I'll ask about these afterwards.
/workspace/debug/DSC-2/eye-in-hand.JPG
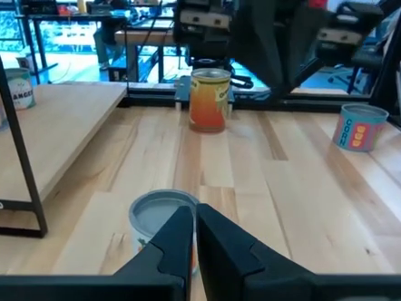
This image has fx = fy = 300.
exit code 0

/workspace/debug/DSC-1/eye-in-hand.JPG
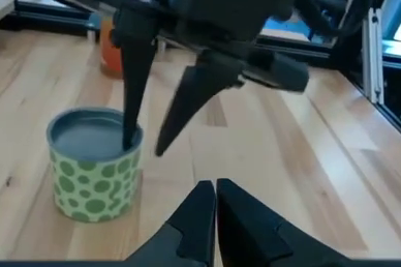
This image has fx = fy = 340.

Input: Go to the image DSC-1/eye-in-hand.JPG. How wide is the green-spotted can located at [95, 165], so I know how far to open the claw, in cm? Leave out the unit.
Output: 5.9
